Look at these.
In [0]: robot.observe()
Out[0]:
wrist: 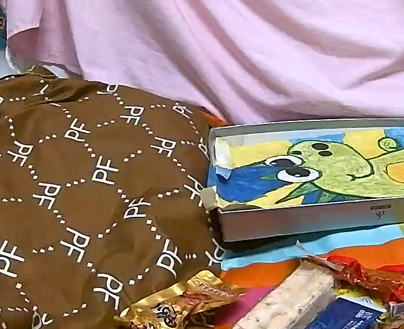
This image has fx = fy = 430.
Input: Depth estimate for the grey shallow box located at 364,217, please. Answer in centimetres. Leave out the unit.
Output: 43.2
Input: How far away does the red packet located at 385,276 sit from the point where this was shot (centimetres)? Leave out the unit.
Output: 35.9
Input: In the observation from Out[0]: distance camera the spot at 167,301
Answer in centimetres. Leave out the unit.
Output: 34.8
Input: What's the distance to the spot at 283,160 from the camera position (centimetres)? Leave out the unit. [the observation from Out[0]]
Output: 61.5
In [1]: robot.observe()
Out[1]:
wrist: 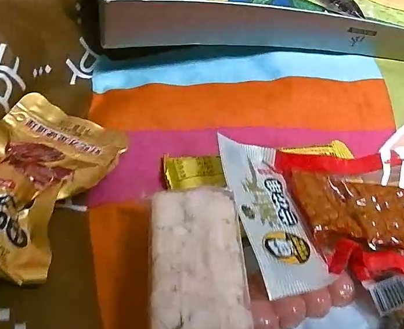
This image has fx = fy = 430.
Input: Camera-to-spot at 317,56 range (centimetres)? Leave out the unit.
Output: 29.4
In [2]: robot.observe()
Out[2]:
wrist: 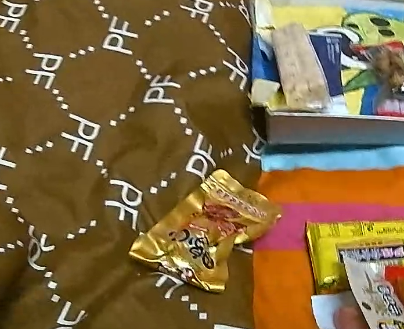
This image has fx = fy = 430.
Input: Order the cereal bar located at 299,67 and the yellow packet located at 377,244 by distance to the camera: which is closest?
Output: yellow packet
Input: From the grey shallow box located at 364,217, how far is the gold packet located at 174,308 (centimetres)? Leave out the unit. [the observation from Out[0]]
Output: 22.5
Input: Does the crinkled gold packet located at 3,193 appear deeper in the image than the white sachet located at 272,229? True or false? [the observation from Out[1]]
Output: false
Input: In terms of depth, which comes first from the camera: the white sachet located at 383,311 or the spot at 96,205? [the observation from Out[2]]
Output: white sachet located at 383,311
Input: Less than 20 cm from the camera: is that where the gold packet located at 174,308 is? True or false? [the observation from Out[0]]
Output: false
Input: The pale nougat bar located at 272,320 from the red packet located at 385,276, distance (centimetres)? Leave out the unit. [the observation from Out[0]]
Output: 12.4
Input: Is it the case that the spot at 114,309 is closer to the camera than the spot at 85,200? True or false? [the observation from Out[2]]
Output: true
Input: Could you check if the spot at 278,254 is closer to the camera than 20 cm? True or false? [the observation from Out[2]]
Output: false
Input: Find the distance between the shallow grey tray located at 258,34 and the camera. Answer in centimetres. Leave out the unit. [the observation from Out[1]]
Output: 26.6
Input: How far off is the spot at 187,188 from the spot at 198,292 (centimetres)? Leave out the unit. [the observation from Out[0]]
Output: 12.8
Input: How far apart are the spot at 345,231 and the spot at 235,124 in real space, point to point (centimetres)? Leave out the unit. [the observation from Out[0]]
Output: 30.0
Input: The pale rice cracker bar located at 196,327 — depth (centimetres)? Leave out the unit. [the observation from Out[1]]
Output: 13.1
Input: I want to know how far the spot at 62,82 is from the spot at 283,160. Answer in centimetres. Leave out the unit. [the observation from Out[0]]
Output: 32.6
